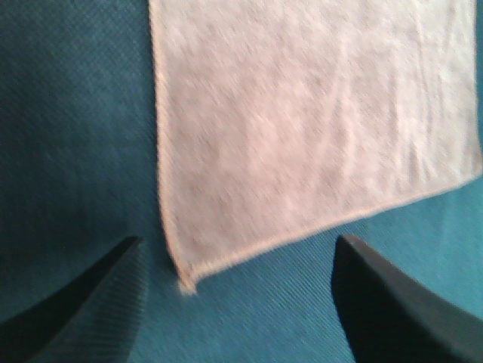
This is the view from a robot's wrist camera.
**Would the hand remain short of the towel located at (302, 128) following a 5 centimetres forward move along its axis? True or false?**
True.

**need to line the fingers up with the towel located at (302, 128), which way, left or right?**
Right.

